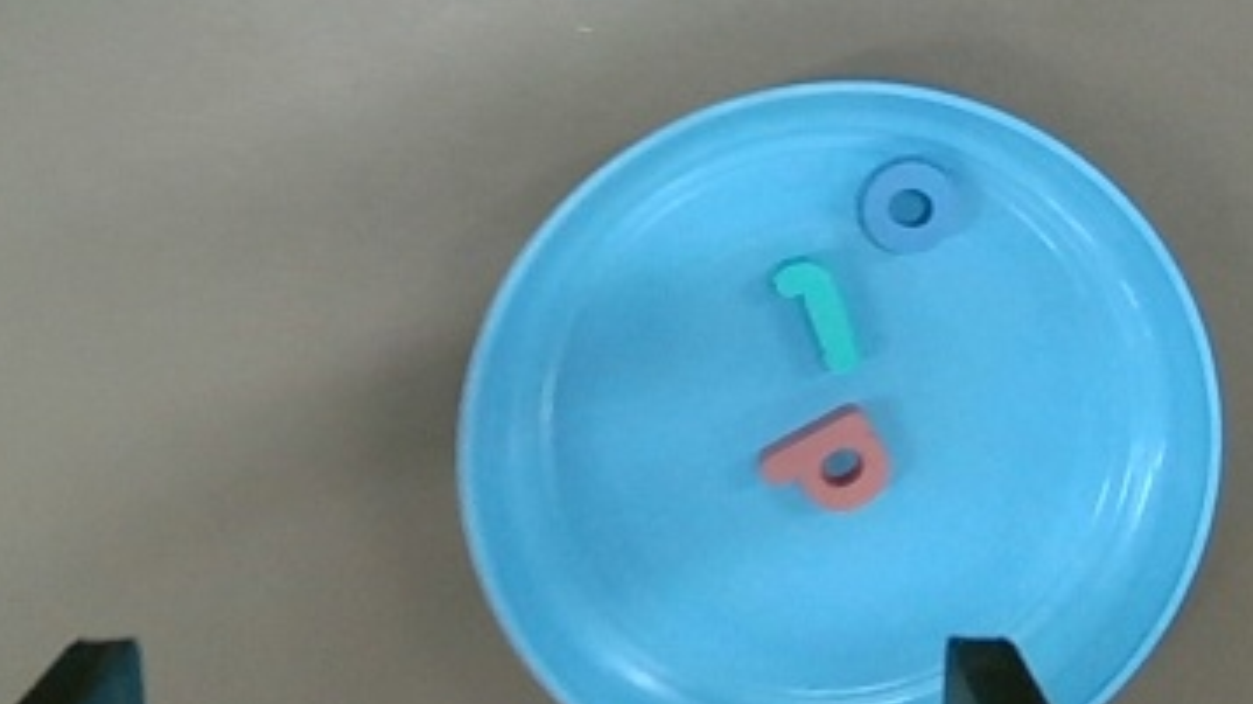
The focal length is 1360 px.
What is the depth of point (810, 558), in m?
0.371
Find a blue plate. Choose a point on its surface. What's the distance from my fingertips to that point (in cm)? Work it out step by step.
Where the fingertips would meet: pixel (548, 668), depth ≈ 16.4 cm
Blue plate: pixel (845, 394), depth ≈ 36.6 cm
Ahead = object depth − fingertip depth = 36.6 − 16.4 = 20.2 cm
Right of the fingertips ≈ 6.7 cm
Down from the fingertips ≈ 0.2 cm
Straight-line distance = √(ahead² + right² + down²) = √(20.2² + 6.7² + 0.2²) = 21.3 cm
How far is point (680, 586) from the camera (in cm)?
37.1
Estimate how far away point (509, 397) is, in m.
0.356
